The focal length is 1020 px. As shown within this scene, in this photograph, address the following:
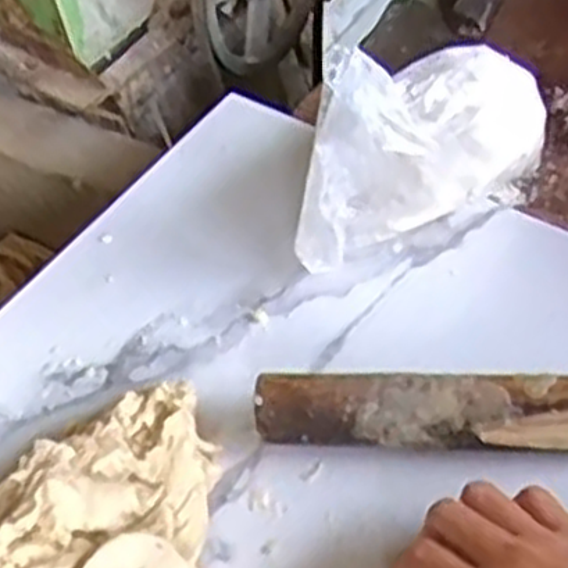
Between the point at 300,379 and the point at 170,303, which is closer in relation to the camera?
the point at 300,379

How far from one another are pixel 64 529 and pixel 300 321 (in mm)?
175

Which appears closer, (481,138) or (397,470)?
(397,470)

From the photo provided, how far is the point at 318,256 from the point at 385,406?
104 mm

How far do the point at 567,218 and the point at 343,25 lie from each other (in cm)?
150.3

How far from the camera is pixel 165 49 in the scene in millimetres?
1030

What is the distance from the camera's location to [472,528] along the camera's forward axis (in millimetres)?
412

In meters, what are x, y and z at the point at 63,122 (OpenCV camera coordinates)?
(-0.216, -0.159, 1.030)

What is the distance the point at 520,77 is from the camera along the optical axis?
56.7cm

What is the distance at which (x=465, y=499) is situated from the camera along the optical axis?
0.430 meters

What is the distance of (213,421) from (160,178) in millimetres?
185

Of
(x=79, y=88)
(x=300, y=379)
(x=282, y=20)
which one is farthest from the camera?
(x=282, y=20)

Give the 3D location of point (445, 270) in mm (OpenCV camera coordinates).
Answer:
(89, -8, 558)

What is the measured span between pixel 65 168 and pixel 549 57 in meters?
0.494

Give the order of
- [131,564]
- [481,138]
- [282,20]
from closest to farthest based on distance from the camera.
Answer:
1. [131,564]
2. [481,138]
3. [282,20]

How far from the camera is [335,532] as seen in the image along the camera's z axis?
0.476m

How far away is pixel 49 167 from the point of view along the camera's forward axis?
39.03 inches

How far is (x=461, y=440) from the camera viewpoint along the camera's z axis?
47.5 centimetres

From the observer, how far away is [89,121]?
1018 mm

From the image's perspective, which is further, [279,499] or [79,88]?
[79,88]

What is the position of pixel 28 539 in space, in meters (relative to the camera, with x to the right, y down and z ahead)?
(-0.105, 0.106, 0.439)

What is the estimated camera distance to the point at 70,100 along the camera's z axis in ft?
3.280

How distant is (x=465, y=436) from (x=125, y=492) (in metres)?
0.155
